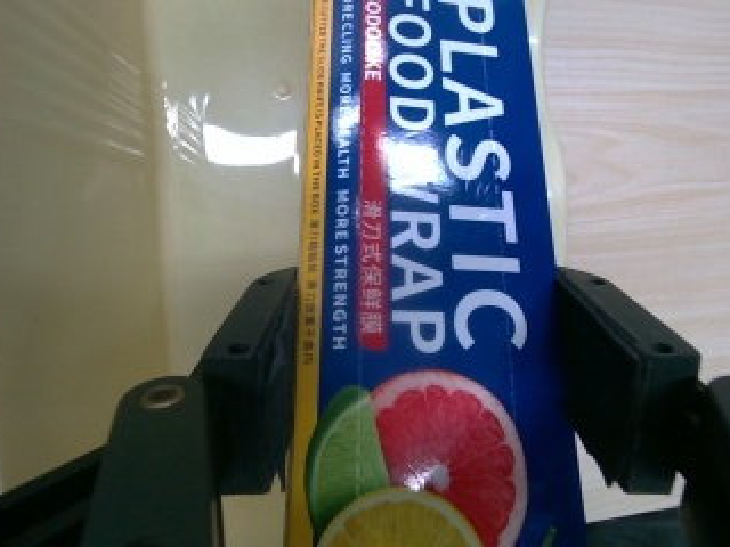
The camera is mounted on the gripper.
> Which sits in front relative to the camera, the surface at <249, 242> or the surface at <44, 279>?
surface at <44, 279>
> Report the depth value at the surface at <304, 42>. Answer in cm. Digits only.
27.3
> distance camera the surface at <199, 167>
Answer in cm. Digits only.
26.9
